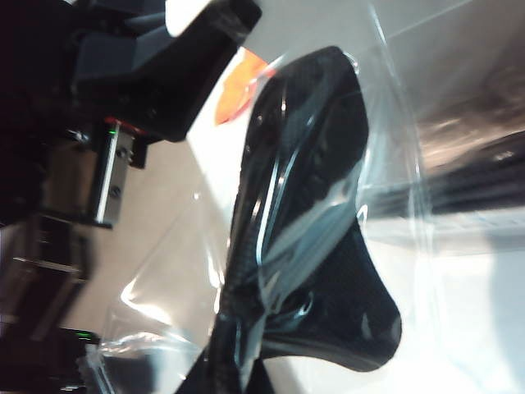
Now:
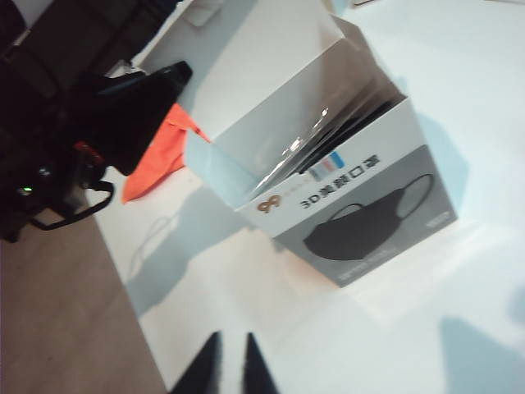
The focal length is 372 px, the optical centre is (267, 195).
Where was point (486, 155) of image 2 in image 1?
out of view
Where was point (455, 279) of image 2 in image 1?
out of view
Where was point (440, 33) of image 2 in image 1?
out of view
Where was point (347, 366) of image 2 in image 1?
[478, 312]
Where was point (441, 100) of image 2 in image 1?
out of view
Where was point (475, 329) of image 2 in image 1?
out of view
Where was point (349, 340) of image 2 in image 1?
[484, 282]
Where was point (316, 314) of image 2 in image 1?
[437, 249]
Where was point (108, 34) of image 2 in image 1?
out of view
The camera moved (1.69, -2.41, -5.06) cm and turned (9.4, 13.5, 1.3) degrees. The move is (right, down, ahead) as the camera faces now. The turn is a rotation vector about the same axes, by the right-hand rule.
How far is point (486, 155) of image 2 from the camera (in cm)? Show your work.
Match in image 1: out of view, so can't triangulate
Depth ≈ 33.0 cm
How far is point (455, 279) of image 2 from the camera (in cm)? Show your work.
Match in image 1: out of view, so can't triangulate
Depth ≈ 30.1 cm
